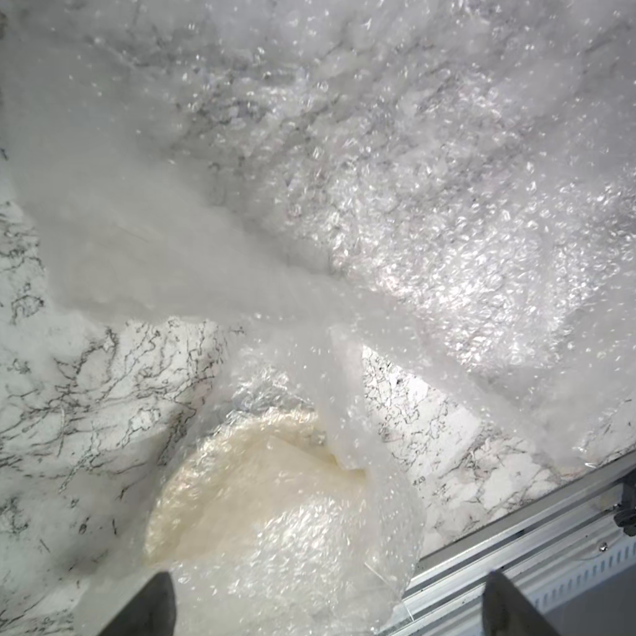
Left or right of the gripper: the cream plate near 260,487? Left
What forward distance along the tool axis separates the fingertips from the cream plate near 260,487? 4.2 in
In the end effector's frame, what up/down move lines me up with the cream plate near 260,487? 2.8 in down
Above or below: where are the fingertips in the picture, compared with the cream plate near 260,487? Below
